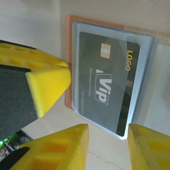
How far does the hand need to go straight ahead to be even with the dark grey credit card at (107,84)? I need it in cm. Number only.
4.1
